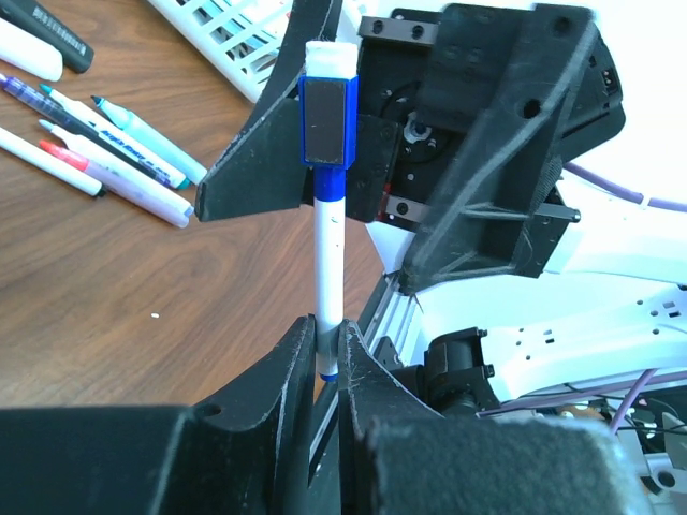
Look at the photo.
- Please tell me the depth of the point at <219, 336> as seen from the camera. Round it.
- 33 cm
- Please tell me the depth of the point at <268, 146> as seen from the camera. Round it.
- 17 cm
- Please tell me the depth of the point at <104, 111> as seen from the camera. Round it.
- 29 cm
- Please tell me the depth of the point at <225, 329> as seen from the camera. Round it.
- 34 cm
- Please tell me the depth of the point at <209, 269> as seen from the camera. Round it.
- 34 cm
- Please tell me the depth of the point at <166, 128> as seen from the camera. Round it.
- 35 cm
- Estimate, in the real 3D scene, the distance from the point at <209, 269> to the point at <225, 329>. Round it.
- 5 cm
